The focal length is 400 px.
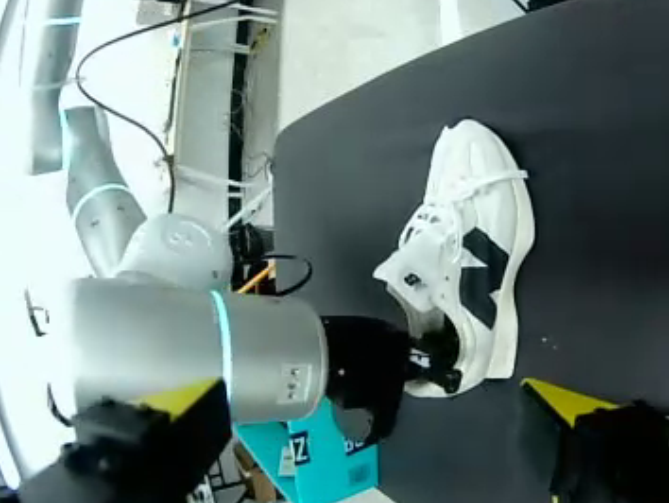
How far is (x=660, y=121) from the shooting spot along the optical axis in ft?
0.78

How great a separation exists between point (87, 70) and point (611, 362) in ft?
11.94

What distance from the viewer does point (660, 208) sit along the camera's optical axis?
0.25 m

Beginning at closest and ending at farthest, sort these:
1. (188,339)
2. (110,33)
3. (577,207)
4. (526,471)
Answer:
(188,339)
(577,207)
(526,471)
(110,33)

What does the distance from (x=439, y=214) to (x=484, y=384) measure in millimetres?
217

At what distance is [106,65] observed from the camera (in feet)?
8.77

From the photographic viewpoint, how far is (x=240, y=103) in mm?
3474

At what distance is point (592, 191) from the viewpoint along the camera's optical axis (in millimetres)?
307

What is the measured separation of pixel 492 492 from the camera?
0.41 m

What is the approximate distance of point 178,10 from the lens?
272.9cm

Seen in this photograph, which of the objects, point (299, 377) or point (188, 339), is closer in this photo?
point (188, 339)

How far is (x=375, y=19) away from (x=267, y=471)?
1.96m

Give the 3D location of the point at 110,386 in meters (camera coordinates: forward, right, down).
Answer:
(0.199, -0.134, 0.079)

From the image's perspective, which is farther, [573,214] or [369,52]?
[369,52]

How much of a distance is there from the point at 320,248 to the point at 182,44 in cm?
257.9

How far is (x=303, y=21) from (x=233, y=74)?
4.035ft

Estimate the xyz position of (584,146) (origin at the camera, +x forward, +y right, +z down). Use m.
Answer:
(0.308, 0.231, -0.098)

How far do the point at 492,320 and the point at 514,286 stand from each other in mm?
48

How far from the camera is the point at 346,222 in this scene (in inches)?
26.15

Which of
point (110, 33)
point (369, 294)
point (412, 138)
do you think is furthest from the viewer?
point (110, 33)

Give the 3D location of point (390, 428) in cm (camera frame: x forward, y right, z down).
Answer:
(32.5, 4.7, 15.6)

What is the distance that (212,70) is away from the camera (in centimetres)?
329.7

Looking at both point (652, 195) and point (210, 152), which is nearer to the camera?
point (652, 195)
